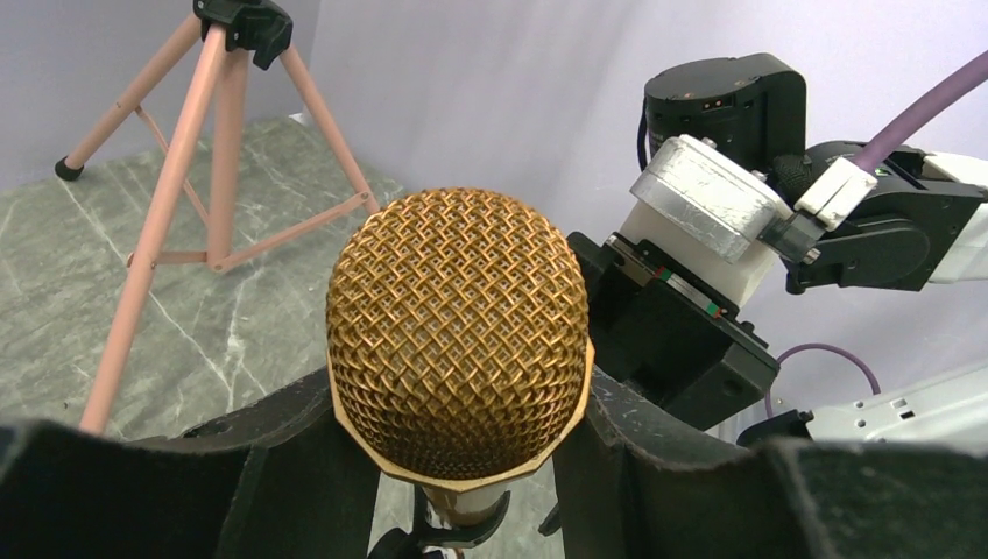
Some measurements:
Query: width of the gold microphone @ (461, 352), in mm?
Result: 50 millimetres
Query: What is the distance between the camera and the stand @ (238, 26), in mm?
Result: 309 millimetres
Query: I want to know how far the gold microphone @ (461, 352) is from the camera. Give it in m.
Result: 0.078 metres
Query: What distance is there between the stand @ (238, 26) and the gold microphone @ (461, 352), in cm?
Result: 32.5 centimetres
